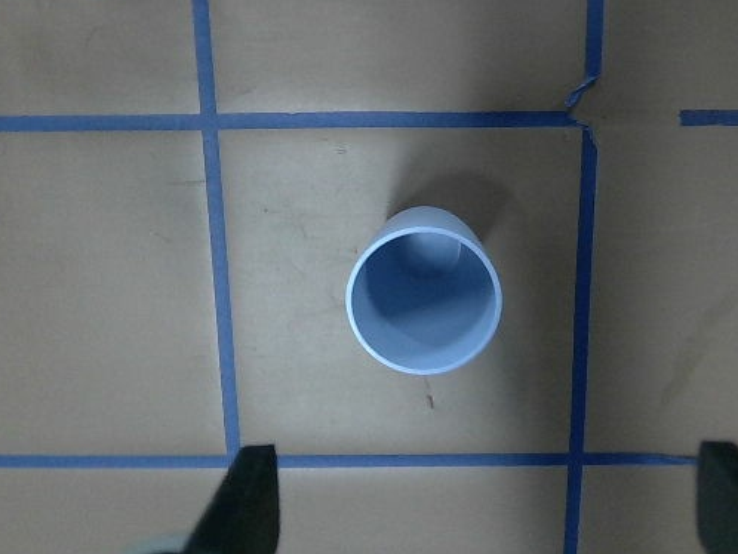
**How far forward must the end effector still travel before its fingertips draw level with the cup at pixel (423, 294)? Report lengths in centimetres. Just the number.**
27.3

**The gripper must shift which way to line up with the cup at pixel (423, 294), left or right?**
left

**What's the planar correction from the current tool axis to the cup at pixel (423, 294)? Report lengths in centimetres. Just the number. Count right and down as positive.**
(-2.2, 2.9)

